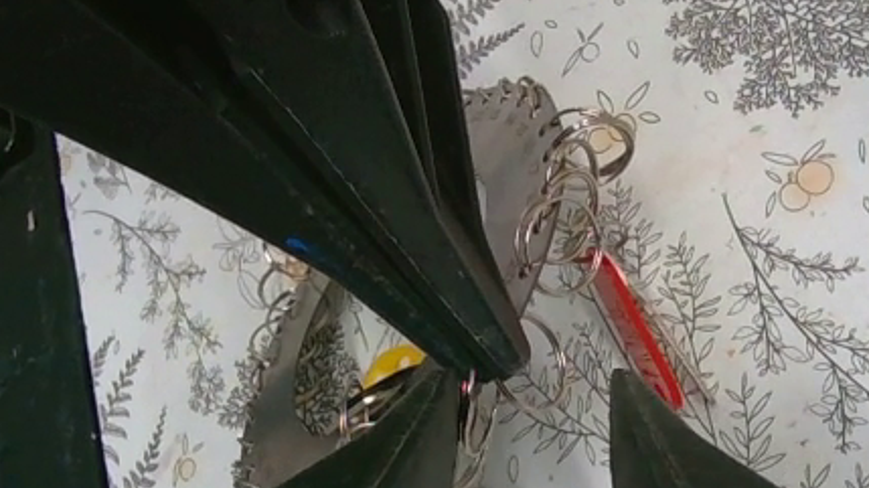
> How far is it from the fingertips to the red-capped key?
[A] 0.085 meters [B] 0.057 meters
A
